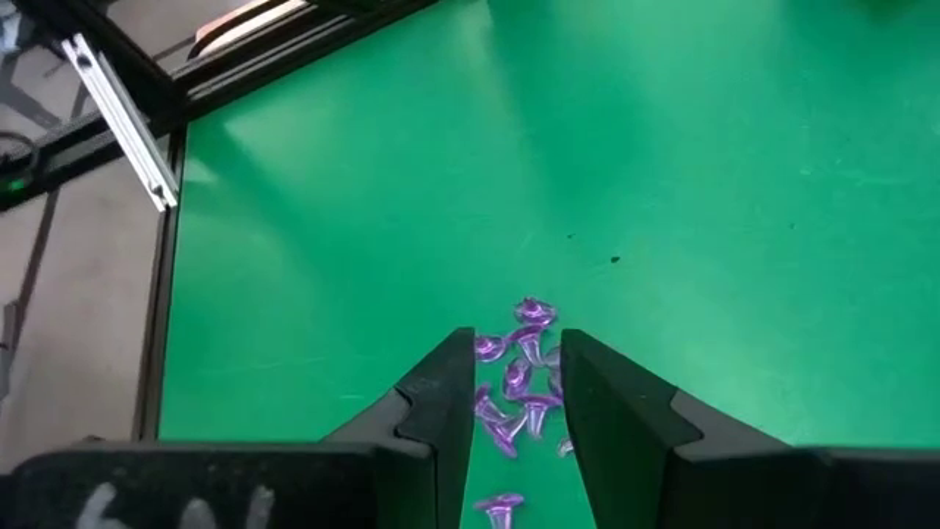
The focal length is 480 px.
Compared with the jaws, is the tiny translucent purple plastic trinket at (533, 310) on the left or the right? Right.
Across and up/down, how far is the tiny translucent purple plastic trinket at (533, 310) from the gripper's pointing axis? Right: 2.4 centimetres / down: 6.2 centimetres.
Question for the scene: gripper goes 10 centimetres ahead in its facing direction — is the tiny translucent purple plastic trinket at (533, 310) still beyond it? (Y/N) Y.
